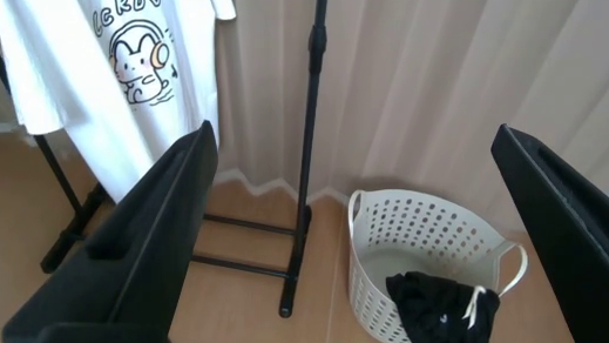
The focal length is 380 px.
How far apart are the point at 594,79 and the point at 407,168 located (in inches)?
22.83

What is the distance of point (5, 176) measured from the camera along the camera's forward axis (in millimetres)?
1441

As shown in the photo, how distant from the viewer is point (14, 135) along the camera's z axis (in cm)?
157.3

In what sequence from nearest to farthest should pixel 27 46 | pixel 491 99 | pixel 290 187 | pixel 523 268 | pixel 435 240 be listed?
pixel 27 46, pixel 523 268, pixel 491 99, pixel 435 240, pixel 290 187

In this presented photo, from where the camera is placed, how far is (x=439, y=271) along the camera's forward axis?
124.1 centimetres

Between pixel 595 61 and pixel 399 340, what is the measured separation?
875 mm

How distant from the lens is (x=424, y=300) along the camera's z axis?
2.827 ft

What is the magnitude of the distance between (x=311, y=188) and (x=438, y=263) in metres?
0.515

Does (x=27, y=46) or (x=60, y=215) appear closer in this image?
(x=27, y=46)

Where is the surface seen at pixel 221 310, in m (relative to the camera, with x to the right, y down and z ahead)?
(-0.243, 0.410, 1.160)

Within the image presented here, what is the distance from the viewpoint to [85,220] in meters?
1.322

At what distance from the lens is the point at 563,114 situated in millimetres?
1018

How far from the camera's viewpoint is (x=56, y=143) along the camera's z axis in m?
1.489

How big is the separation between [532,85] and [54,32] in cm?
105.2

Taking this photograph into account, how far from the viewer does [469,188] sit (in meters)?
1.311

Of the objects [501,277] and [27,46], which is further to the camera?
[501,277]

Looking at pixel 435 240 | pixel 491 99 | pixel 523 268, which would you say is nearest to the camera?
pixel 523 268

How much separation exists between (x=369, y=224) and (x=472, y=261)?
1.048ft

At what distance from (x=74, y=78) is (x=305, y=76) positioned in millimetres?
581

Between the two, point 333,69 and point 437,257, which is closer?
point 333,69

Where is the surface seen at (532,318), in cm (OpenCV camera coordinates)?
(75.1, 48.5, 122.0)

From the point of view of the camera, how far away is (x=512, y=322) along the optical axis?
120.4 cm

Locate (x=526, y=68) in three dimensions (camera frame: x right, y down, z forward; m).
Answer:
(0.570, -0.263, 0.931)
